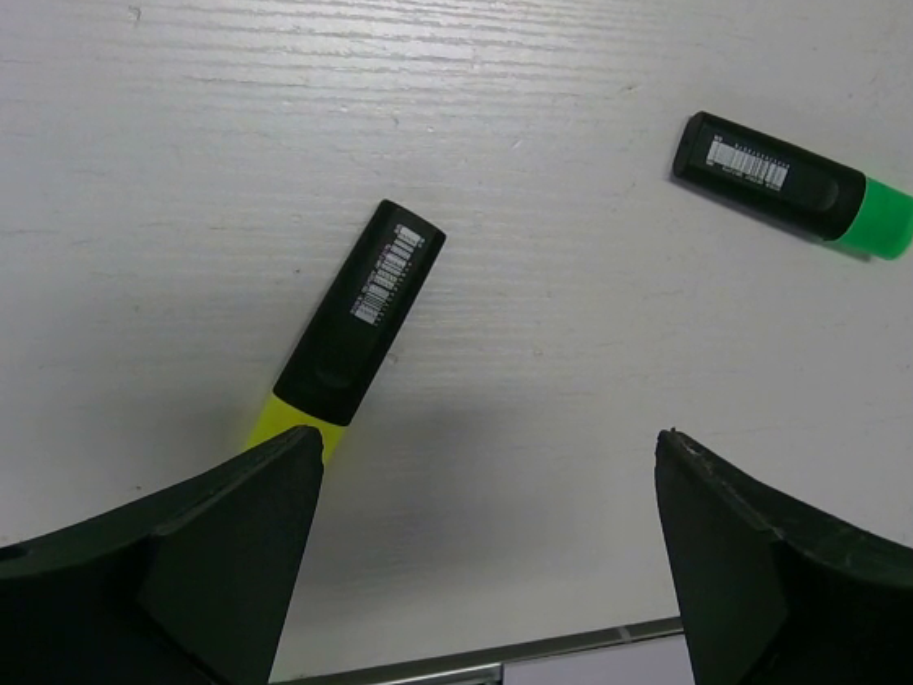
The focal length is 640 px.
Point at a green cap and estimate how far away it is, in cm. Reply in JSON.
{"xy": [884, 226], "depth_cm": 24.6}
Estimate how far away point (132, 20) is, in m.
0.176
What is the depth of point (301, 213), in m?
0.203
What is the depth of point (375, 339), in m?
0.208
